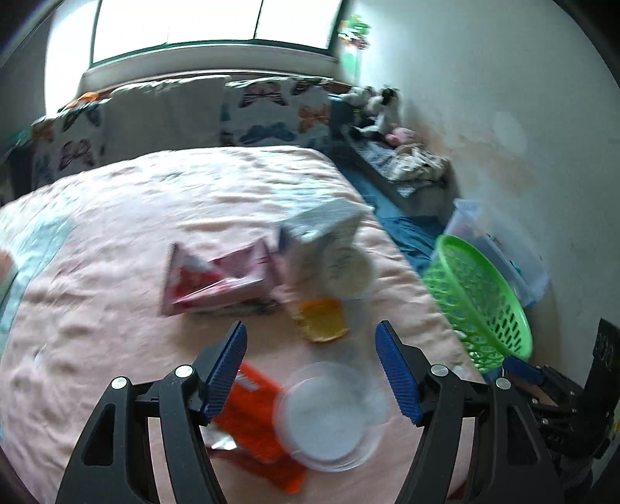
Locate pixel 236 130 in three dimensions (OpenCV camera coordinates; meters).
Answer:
(-0.329, -0.607, 0.934)

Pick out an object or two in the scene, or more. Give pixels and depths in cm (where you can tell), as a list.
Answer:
- orange-red wrapper (256, 423): 14.6 cm
- pink bed (116, 233): 25.2 cm
- pink-red packet (221, 277): 23.9 cm
- white carton (326, 240): 24.6 cm
- clear plastic cup (329, 415)

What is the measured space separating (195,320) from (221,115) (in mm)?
1025

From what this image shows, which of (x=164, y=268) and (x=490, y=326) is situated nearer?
(x=164, y=268)

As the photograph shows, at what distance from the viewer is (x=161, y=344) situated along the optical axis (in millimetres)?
183

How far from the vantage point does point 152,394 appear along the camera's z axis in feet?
0.20

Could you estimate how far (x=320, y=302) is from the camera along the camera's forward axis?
229 millimetres

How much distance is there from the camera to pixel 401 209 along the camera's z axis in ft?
3.35

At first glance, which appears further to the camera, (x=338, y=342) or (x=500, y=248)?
(x=500, y=248)

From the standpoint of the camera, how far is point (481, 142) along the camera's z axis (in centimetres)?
74.2

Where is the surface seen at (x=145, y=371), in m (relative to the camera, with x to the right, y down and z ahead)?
(-0.147, 0.097, 0.161)

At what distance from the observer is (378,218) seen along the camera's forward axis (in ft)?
3.04

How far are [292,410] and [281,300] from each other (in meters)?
0.12

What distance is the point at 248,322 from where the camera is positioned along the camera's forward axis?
0.22m

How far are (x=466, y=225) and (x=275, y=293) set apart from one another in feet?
2.29

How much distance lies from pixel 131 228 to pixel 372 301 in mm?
335

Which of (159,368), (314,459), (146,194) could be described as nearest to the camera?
(314,459)

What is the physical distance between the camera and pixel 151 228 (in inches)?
10.76
